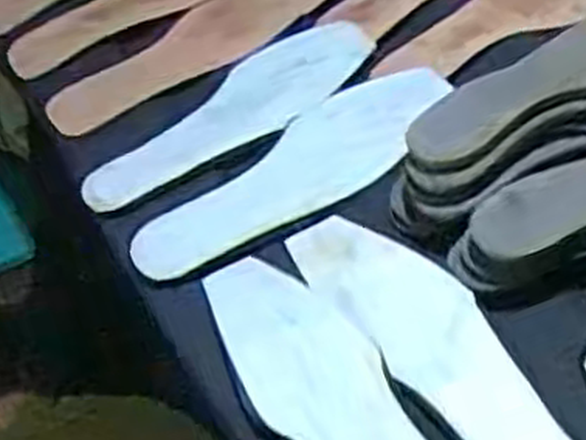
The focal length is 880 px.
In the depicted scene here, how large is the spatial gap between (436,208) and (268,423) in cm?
17.7

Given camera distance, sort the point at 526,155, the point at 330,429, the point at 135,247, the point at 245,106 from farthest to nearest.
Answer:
the point at 245,106 → the point at 135,247 → the point at 526,155 → the point at 330,429

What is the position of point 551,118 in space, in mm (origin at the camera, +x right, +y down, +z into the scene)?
(177, -70, 603)

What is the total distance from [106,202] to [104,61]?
173 millimetres

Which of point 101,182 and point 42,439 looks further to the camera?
point 101,182

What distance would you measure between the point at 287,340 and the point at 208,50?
1.029 ft

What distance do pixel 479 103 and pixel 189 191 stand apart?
0.228 m

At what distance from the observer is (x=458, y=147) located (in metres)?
0.582

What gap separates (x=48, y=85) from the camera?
82.6 centimetres

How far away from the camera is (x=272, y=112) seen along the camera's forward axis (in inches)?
28.48

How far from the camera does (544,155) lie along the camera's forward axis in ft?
1.948

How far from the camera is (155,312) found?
624 millimetres

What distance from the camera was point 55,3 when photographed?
90.0cm

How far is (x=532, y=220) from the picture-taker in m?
0.556

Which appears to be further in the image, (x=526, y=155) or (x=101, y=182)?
(x=101, y=182)

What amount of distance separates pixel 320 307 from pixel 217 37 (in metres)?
0.314

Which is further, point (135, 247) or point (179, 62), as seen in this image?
point (179, 62)

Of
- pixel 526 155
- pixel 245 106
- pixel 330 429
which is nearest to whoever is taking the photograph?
pixel 330 429

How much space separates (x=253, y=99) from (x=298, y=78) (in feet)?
0.139

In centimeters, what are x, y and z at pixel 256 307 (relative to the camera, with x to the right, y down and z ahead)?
(-2.4, 5.9, 59.5)

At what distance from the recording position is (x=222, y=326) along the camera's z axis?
1.961ft

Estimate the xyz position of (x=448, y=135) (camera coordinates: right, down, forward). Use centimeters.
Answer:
(10.4, -5.6, 58.7)

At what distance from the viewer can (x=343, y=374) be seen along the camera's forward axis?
1.783 feet
